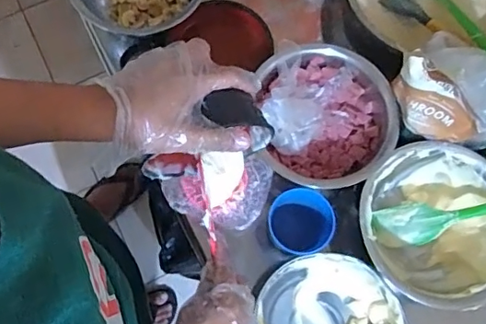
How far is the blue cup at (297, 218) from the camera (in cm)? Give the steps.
Edges: (267, 222), (336, 222)
Real size ~ 8.8 cm
Size in pixels = 336 - 267 = 69 px
Focal length ~ 510 px
Distance from the camera = focal length * real size / size in pixels = 510 * 8.8 / 69 = 65.0 cm
